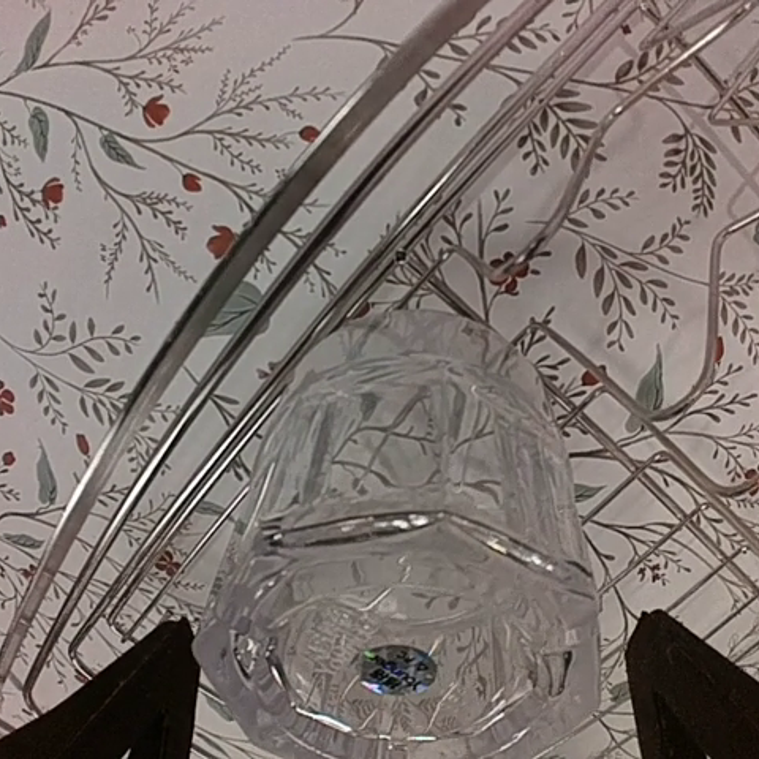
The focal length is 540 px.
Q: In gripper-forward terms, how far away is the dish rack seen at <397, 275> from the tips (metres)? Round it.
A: about 0.11 meters
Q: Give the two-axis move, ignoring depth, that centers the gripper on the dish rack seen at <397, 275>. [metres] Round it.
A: left 0.00 meters, up 0.04 meters
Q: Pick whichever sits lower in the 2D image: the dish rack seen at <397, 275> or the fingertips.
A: the fingertips
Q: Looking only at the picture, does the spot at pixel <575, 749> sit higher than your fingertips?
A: no
